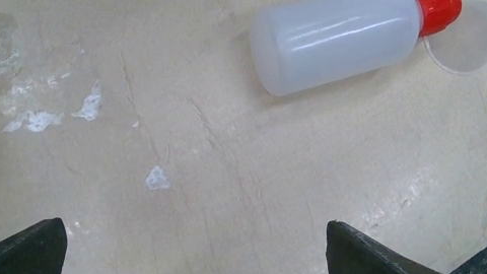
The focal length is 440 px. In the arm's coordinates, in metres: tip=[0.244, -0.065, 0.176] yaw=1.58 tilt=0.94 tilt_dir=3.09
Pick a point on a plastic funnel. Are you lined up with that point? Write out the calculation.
Plastic funnel: pixel (462, 47)
Where the gripper would land, going straight down: (184, 213)
Offset right in the image ≈ 0.219 m
Offset up in the image ≈ 0.131 m
Image right, in the arm's axes = (cos(yaw), sin(yaw)) = (cos(1.58), sin(1.58)) = (-0.009, 1.000)
Image up, in the arm's axes = (-sin(yaw), cos(yaw)) = (-1.000, -0.009)
Move = offset right × image right + offset up × image up = 0.219 × (-0.009, 1.000) + 0.131 × (-1.000, -0.009) = (-0.133, 0.218) m
Target = tip + move = (0.244, -0.065) + (-0.133, 0.218) = (0.111, 0.153) m
Length of the move = √((-0.133)² + 0.218²) = 0.255 m
Lined up (within 0.02 m)? 0.255 ≥ 0.02, so no
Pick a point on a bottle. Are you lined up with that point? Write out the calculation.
Bottle: pixel (331, 37)
Where the gripper would land, going straight down: (184, 213)
Offset right in the image ≈ 0.091 m
Offset up in the image ≈ 0.112 m
Image right, in the arm's axes = (cos(yaw), sin(yaw)) = (cos(1.58), sin(1.58)) = (-0.009, 1.000)
Image up, in the arm's axes = (-sin(yaw), cos(yaw)) = (-1.000, -0.009)
Move = offset right × image right + offset up × image up = 0.091 × (-0.009, 1.000) + 0.112 × (-1.000, -0.009) = (-0.113, 0.090) m
Target = tip + move = (0.244, -0.065) + (-0.113, 0.090) = (0.131, 0.025) m
Length of the move = √((-0.113)² + 0.090²) = 0.144 m
Lined up (within 0.02 m)? 0.144 ≥ 0.02, so no
